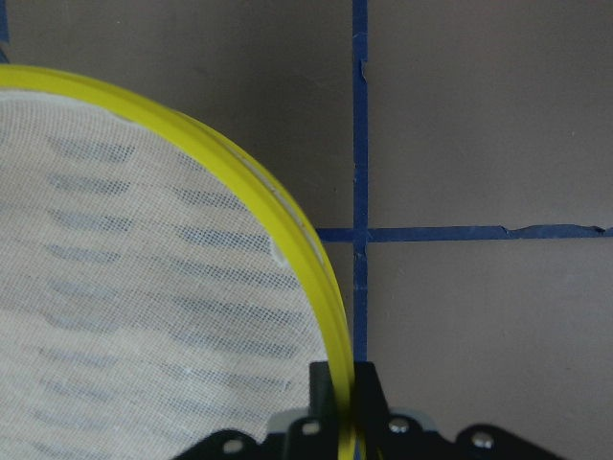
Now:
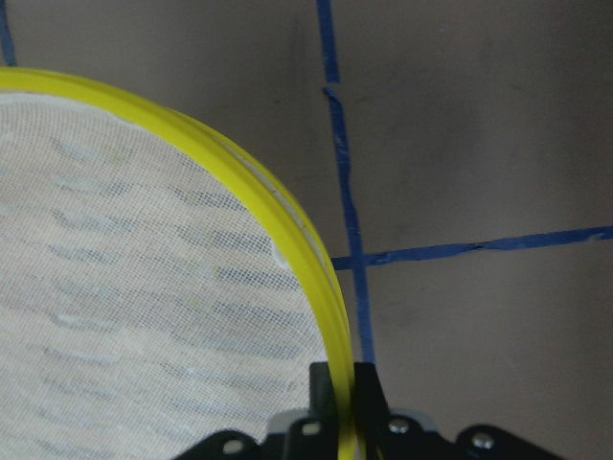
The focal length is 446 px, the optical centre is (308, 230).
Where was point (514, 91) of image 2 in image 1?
[196, 74]
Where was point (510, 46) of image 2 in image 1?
[192, 25]
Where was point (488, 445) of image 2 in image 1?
on the gripper
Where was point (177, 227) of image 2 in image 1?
moved
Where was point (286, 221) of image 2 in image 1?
moved
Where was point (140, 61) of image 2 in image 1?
out of view
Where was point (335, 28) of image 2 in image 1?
out of view
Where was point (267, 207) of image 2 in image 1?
moved
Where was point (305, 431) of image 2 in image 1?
on the gripper
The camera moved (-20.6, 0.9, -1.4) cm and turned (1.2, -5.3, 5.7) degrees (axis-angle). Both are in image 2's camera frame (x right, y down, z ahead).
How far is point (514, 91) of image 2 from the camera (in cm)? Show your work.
Match in image 1: (196, 74)
Lens distortion: small
Without the rotation = (196, 74) rotated by (-1.2, 5.3, -5.7) degrees = (226, 97)
Parallax in x = 226 - 514 = -288 px
Pixels from centre = 226 - 308 = -82 px
Depth = (focal length · move right - pixels from centre · move ahead) / parallax = (446 · (-20.6) - (-82) · (-1.4)) / (-288) = (-9187.6 - 114.8) / (-288) = -9302.4 / (-288) = 32.3 cm
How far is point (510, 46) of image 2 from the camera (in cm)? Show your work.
Match in image 1: (192, 25)
Lens distortion: small
Without the rotation = (192, 25) rotated by (-1.2, 5.3, -5.7) degrees = (217, 50)
Parallax in x = 217 - 510 = -293 px
Pixels from centre = 217 - 308 = -91 px
Depth = (focal length · move right - pixels from centre · move ahead) / parallax = (446 · (-20.6) - (-91) · (-1.4)) / (-293) = (-9187.6 - 127.4) / (-293) = -9315 / (-293) = 31.8 cm
